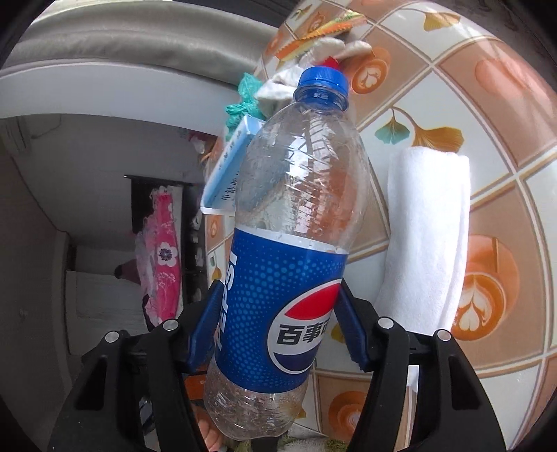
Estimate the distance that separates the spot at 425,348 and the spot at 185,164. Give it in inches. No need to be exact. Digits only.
88

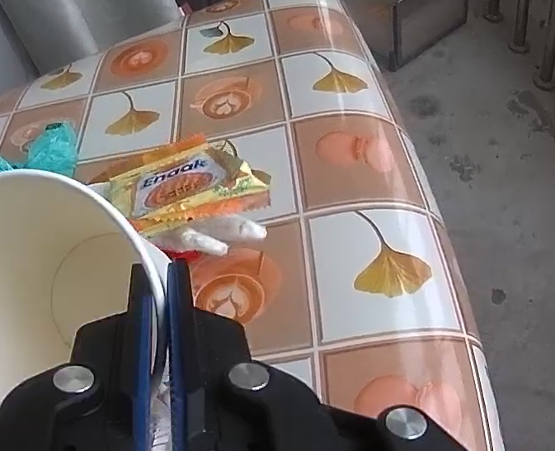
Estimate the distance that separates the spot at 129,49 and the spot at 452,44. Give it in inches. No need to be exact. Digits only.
37

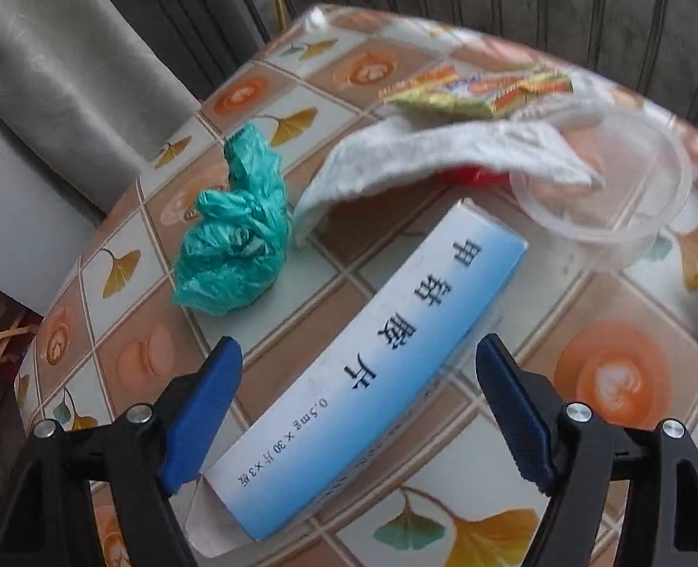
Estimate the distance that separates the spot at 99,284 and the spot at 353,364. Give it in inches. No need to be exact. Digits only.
11

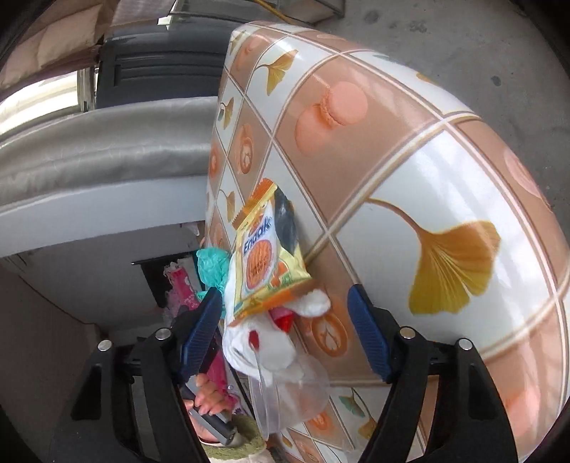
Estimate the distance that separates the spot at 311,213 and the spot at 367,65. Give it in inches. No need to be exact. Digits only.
5

